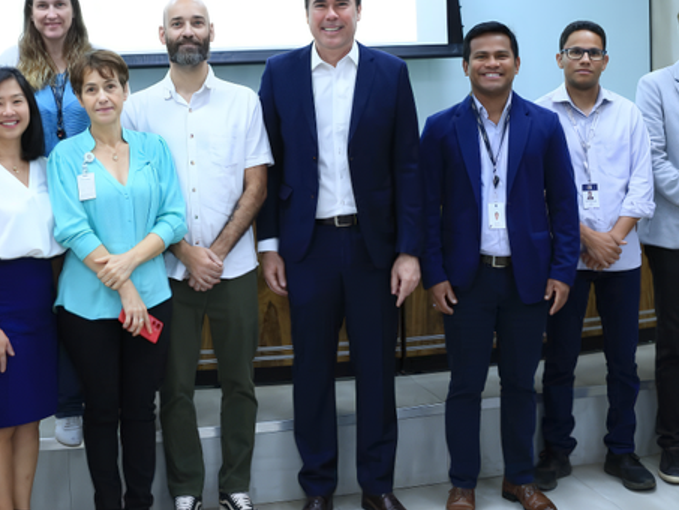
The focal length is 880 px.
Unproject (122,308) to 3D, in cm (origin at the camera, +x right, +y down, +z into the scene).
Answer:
(-60, 15, 241)

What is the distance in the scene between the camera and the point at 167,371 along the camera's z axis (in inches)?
105

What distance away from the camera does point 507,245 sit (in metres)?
2.78

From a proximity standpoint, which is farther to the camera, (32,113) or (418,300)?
(418,300)

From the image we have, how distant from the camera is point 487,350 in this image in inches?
113

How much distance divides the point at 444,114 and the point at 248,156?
2.14ft

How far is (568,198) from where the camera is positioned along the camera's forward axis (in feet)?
9.27

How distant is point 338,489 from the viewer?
3.07 metres

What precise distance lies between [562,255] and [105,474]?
155 centimetres

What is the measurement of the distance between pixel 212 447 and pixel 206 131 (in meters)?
1.07

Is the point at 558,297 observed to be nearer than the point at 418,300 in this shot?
Yes

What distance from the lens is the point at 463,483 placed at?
292 centimetres

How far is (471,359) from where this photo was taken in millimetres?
2849

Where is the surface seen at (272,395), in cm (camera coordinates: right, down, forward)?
(-27, 55, 346)

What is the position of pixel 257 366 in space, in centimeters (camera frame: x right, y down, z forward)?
(-34, 46, 361)

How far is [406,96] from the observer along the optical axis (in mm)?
2702

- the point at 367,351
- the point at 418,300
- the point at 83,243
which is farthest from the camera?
the point at 418,300

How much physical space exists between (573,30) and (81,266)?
5.91 ft

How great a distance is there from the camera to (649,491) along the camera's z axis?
313cm

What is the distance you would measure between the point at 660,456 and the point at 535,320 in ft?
3.22

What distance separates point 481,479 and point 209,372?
114 cm

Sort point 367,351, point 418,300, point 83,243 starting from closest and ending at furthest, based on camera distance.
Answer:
point 83,243
point 367,351
point 418,300
